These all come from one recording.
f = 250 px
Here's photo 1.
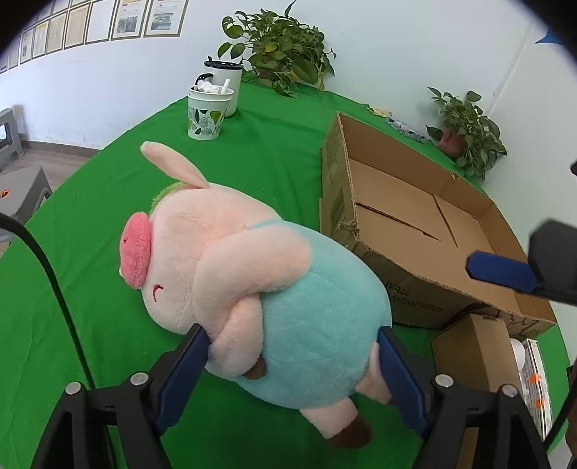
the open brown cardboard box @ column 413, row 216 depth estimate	15.7 inches
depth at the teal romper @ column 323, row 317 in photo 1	4.1 inches
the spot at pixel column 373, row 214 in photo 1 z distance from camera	14.0 inches
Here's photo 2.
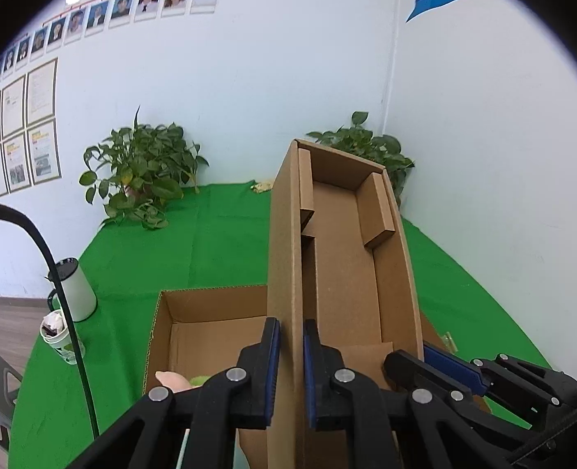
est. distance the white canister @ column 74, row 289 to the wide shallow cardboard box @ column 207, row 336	11.4 inches
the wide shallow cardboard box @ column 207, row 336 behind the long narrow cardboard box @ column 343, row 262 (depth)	8.9 inches
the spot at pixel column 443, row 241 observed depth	32.5 inches
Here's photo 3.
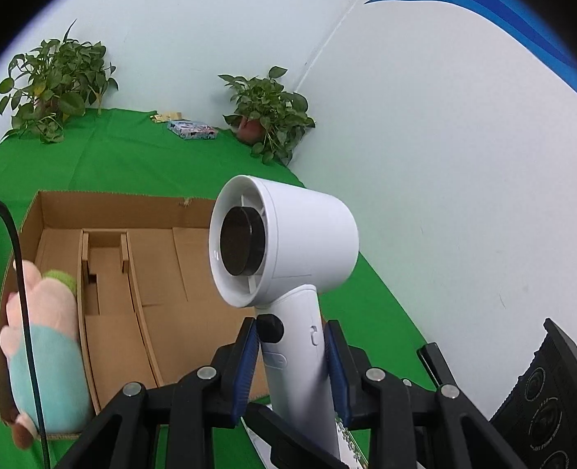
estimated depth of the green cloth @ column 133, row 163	23.4 inches
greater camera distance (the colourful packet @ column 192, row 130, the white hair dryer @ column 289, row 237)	the colourful packet
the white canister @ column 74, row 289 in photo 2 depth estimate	13.9 inches
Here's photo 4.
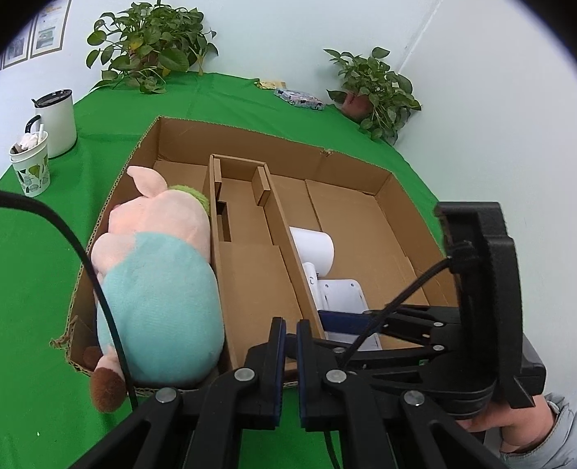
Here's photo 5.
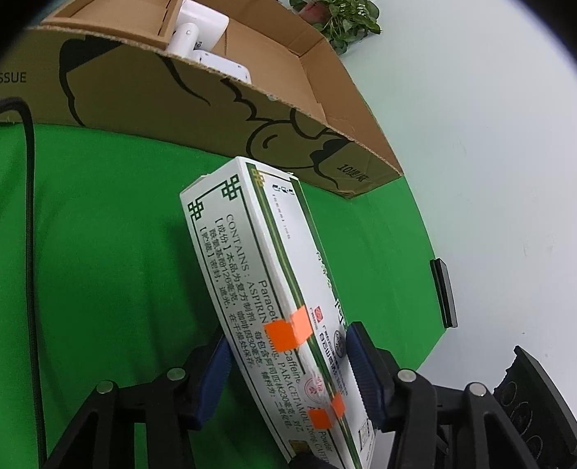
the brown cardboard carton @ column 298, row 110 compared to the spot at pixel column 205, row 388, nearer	the spot at pixel column 205, row 388
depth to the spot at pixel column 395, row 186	20.8 inches
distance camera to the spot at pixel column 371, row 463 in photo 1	5.0 inches
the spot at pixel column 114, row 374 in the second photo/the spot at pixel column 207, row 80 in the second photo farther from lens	the spot at pixel column 207, row 80 in the second photo
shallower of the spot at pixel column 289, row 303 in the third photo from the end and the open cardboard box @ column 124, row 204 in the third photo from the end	the spot at pixel column 289, row 303 in the third photo from the end
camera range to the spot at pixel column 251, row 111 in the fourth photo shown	27.1 inches
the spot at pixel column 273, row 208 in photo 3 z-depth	4.0 inches
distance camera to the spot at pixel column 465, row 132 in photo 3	21.8 inches
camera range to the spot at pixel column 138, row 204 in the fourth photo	7.4 inches
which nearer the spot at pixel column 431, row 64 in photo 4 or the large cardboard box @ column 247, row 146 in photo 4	the large cardboard box @ column 247, row 146 in photo 4
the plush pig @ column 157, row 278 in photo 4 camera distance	5.5 inches
